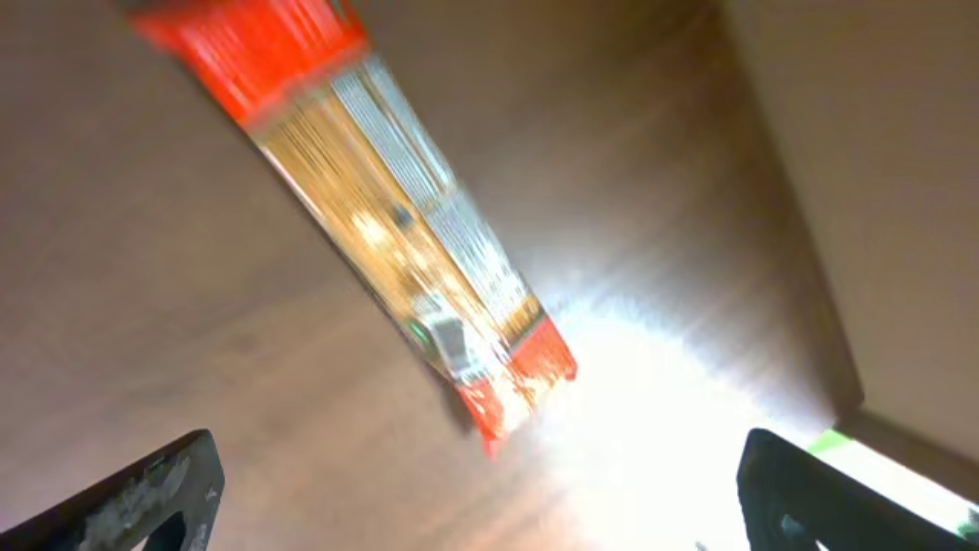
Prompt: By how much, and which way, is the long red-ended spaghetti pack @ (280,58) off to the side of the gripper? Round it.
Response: 4 inches left.

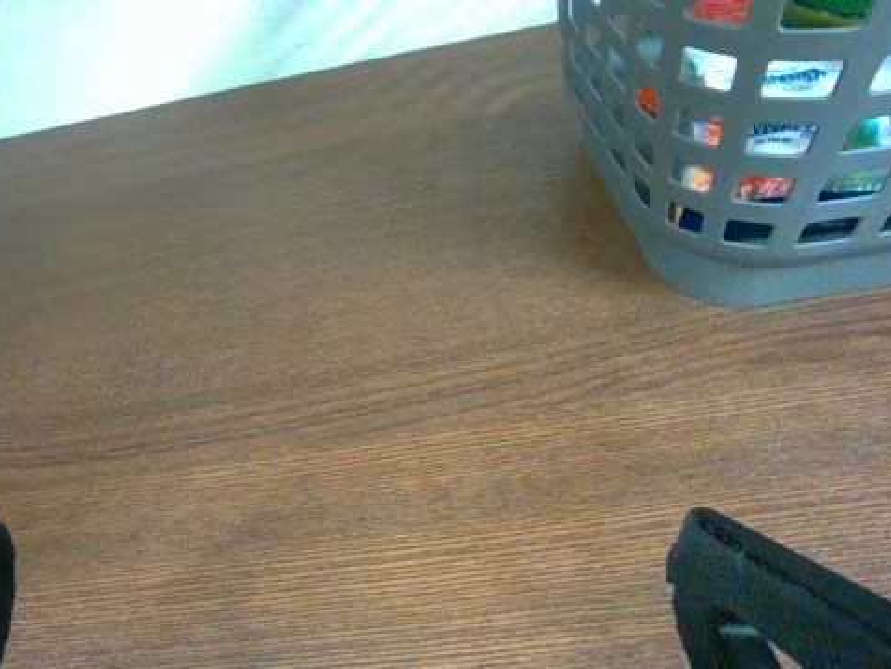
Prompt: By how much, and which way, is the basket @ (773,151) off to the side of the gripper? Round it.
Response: 6 inches right.

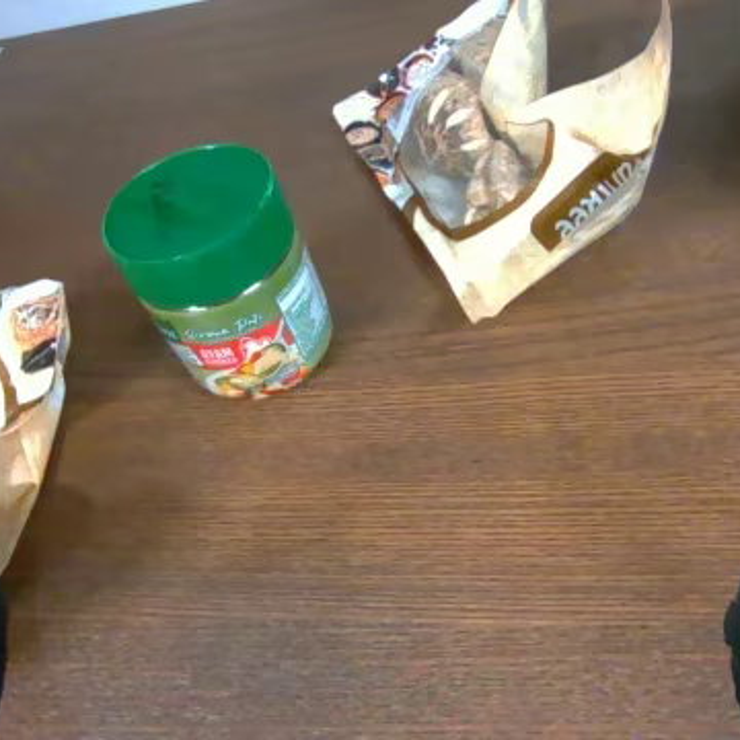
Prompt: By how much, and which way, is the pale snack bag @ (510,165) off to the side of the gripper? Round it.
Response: 2 inches right.

